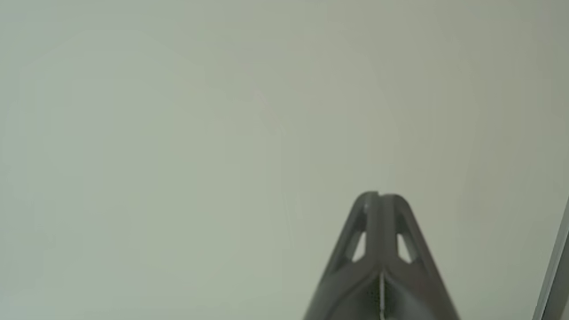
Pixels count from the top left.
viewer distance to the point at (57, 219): 78 centimeters
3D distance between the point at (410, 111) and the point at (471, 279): 38 centimeters
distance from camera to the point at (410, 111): 65 centimeters
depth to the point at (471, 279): 80 centimeters
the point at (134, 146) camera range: 71 centimeters
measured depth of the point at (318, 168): 71 centimeters
